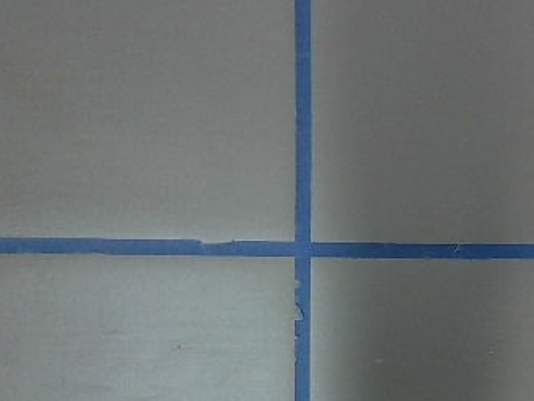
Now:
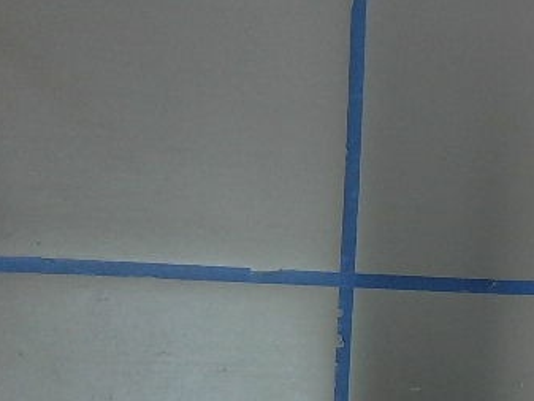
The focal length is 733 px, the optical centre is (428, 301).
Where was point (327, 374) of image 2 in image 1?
[287, 349]
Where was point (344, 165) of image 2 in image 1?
[295, 129]
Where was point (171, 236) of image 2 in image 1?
[117, 210]
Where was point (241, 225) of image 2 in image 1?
[189, 196]
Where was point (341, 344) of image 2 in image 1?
[300, 317]
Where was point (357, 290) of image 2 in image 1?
[314, 260]
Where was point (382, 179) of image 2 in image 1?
[335, 143]
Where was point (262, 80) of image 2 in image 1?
[203, 41]
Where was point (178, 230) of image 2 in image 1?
[123, 203]
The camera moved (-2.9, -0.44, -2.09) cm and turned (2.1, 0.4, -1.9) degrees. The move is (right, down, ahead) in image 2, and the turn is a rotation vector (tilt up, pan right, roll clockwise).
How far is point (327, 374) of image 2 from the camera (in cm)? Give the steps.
Match in image 1: (287, 349)
Lens distortion: small
With the camera's turn undone = (287, 349) rotated by (-2.1, -0.4, 1.9) degrees = (279, 371)
Parallax in x = 279 - 327 = -48 px
Pixels from centre = 279 - 428 = -149 px
Depth = (focal length * move right - pixels from centre * move ahead) / parallax = (733 * (-2.9) - (-149) * (-2.09)) / (-48) = (-2125.7 - 311.41) / (-48) = -2437.11 / (-48) = 50.8 cm
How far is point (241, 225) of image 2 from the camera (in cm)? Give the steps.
Match in image 1: (189, 196)
Lens distortion: small
With the camera's turn undone = (189, 196) rotated by (-2.1, -0.4, 1.9) degrees = (188, 215)
Parallax in x = 188 - 241 = -53 px
Pixels from centre = 188 - 428 = -240 px
Depth = (focal length * move right - pixels from centre * move ahead) / parallax = (733 * (-2.9) - (-240) * (-2.09)) / (-53) = (-2125.7 - 501.6) / (-53) = -2627.3 / (-53) = 49.6 cm
